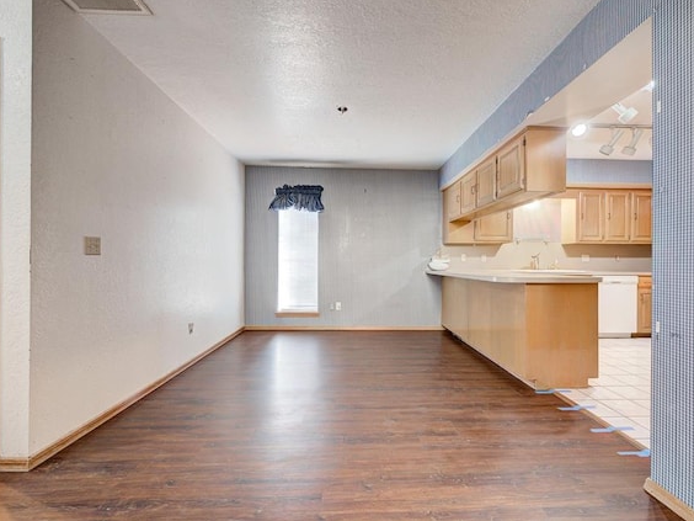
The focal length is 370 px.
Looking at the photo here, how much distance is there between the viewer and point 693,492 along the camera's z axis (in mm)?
1503

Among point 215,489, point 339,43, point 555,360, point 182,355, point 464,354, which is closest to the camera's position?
point 215,489

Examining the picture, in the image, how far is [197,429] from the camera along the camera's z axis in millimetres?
2412

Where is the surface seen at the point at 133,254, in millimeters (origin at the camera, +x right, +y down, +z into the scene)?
(-1622, -47, 2839)

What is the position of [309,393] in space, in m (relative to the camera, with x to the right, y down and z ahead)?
(-0.31, 1.09, 3.05)

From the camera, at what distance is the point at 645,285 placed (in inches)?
209

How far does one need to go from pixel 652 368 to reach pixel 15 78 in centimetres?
347

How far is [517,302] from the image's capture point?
3250 millimetres

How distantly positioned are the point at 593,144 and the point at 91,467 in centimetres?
594

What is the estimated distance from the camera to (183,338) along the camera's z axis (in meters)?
3.70

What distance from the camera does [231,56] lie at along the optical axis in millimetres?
2637

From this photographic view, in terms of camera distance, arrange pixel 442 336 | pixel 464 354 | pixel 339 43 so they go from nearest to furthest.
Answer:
pixel 339 43, pixel 464 354, pixel 442 336

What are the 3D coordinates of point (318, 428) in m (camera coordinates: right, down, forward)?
(-0.19, 1.09, 2.41)

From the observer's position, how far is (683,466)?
155cm

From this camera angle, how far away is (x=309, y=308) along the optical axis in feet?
19.5

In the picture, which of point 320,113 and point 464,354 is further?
point 464,354

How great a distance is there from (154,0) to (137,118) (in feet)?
3.40

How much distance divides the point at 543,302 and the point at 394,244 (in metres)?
3.03

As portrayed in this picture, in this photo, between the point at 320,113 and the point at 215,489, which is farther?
the point at 320,113

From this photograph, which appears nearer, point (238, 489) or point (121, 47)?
point (238, 489)

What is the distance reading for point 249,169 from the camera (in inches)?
232

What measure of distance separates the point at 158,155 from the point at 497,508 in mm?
3427

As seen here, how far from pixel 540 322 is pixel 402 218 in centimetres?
318
